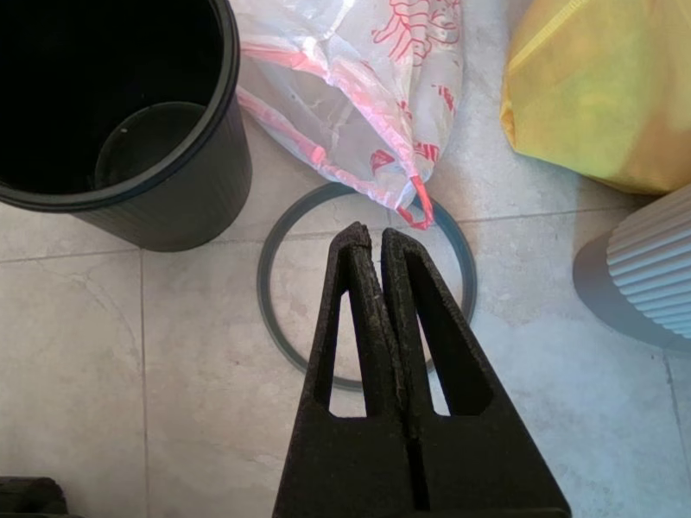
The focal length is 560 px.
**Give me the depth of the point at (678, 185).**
54.0 cm

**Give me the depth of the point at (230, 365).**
64.6 cm

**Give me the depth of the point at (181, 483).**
62.3 cm

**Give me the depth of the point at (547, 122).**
61.5 cm

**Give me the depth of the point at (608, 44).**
52.4 cm

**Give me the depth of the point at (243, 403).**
63.9 cm

